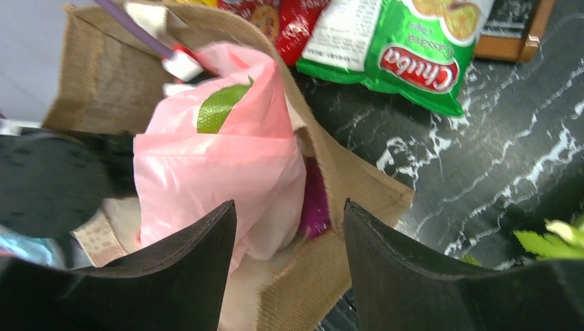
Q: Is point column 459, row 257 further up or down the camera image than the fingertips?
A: down
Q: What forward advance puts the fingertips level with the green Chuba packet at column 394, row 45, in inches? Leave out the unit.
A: 7.2
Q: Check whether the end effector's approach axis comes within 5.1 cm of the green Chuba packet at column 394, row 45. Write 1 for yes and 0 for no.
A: 0
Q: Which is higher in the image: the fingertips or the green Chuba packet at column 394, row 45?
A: the green Chuba packet at column 394, row 45
